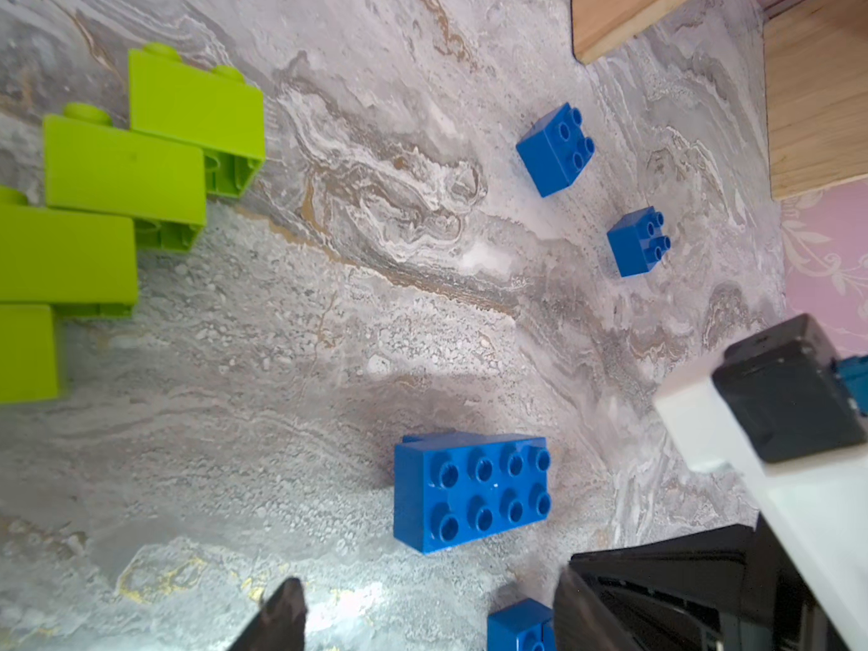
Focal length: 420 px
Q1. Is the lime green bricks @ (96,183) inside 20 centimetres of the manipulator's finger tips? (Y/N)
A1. Y

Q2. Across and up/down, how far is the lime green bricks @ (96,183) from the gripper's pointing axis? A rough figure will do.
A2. 8 centimetres to the left and 8 centimetres up

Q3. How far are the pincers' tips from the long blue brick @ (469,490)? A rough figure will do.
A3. 6 centimetres

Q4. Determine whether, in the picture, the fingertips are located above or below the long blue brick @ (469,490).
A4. below

